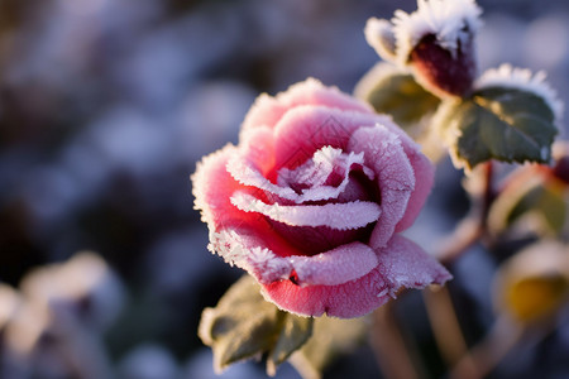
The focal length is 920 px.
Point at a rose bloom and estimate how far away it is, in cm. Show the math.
Position in the image: (319, 204)
Edge pixels: (240, 133), (422, 287)
Span in pixels = sqrt((422 - 240)^2 + (287 - 133)^2) = 238 px
Real span ≈ 5.3 cm
Depth = focal length * real span / span in pixels = 920 * 5.3 / 238 = 20.5 cm
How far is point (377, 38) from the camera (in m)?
0.236
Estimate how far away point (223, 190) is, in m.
0.206
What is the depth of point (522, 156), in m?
0.225
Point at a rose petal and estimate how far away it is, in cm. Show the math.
Position in the image: (363, 288)
Edge pixels: (280, 307), (438, 263)
Span in pixels = sqrt((438 - 280)^2 + (307 - 263)^2) = 164 px
Real span ≈ 3.6 cm
Depth = focal length * real span / span in pixels = 920 * 3.6 / 164 = 20.2 cm
